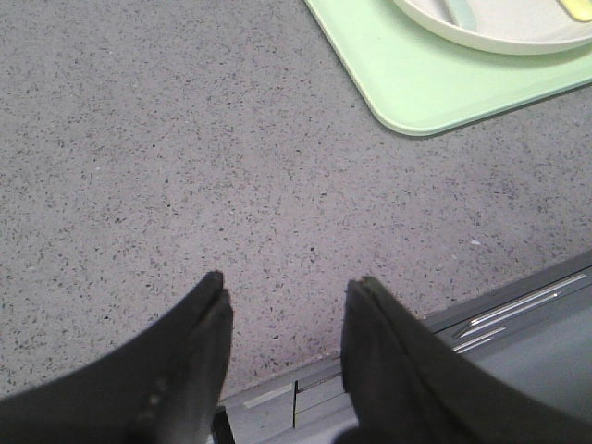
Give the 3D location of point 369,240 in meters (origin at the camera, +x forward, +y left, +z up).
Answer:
(0.290, -0.046, -0.025)

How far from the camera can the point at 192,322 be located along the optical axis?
0.090 metres

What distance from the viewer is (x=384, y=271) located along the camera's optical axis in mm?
279

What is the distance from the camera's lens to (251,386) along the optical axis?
245 millimetres

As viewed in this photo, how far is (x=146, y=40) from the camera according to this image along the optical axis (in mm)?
384

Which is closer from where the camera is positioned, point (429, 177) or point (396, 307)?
point (396, 307)

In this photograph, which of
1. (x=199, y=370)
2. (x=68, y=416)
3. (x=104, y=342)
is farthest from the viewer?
(x=104, y=342)

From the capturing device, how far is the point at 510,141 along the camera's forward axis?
330 millimetres

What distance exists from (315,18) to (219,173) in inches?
6.67

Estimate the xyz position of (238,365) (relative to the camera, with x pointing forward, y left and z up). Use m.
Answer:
(0.251, 0.032, -0.090)

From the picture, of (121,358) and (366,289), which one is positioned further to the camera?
(366,289)

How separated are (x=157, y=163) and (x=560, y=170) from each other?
280 mm

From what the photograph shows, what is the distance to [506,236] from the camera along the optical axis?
29.1 centimetres

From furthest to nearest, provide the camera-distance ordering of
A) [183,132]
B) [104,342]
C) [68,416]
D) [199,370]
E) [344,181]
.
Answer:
[183,132] → [344,181] → [104,342] → [199,370] → [68,416]

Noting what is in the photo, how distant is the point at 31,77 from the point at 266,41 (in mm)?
189

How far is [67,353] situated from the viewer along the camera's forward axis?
10.03 inches

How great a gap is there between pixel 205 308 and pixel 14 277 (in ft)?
0.778

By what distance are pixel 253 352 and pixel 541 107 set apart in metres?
0.276

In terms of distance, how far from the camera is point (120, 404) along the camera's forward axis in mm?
64

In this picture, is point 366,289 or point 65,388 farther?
point 366,289

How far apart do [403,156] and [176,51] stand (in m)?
0.206

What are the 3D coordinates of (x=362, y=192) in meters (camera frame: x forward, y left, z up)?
(0.307, -0.044, 0.006)

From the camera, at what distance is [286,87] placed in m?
0.356
